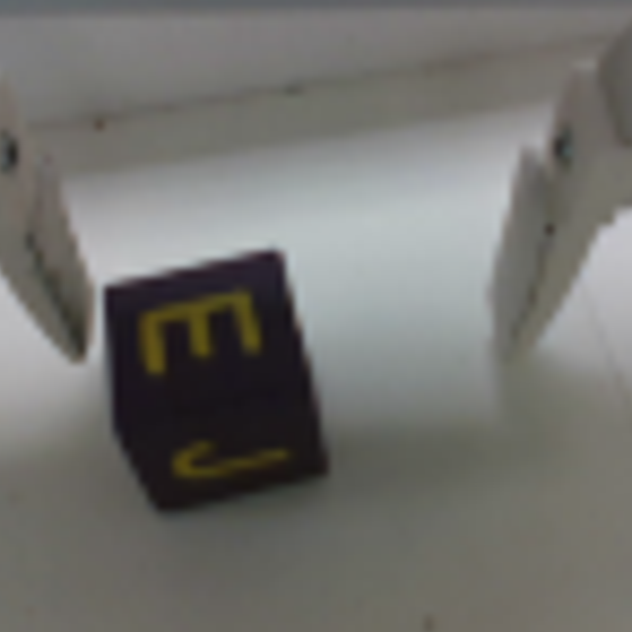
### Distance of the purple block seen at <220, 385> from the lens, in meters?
about 0.150 meters

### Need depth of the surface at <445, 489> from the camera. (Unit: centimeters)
about 17.3 centimeters

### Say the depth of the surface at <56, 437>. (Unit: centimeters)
about 18.6 centimeters

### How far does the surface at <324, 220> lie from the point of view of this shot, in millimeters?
about 212 millimeters

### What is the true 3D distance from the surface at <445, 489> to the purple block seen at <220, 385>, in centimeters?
about 5.1 centimeters

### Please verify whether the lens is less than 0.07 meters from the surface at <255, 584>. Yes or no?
no

